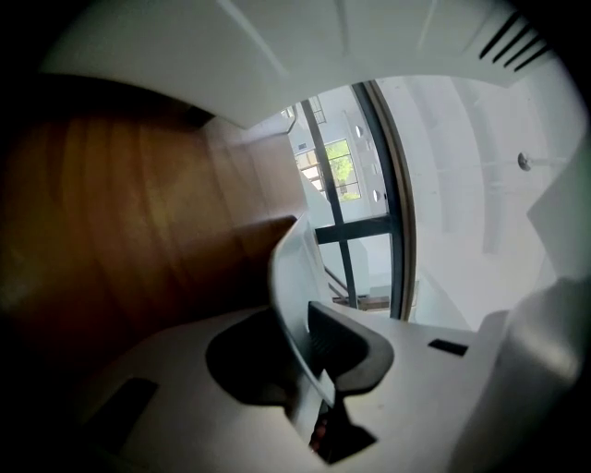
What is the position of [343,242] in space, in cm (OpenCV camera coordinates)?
(16.3, 2.9, 46.6)

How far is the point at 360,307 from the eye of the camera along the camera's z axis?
6.616 feet

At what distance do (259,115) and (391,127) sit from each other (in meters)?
0.439

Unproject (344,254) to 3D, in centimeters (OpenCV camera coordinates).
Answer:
(17.5, 7.3, 47.8)

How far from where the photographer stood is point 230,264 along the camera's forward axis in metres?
0.091

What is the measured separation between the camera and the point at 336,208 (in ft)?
1.443

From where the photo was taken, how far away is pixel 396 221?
0.378 meters

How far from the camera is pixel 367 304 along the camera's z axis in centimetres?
195.8

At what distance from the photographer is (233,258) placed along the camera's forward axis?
0.095m

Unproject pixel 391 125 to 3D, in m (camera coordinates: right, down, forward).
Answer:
(0.280, -0.317, 0.294)

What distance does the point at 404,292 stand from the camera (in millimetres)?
418

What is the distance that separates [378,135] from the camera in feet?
1.059

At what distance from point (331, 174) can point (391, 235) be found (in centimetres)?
27.8

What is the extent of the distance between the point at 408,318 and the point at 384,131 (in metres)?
0.709

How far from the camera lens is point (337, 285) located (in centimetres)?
214.0
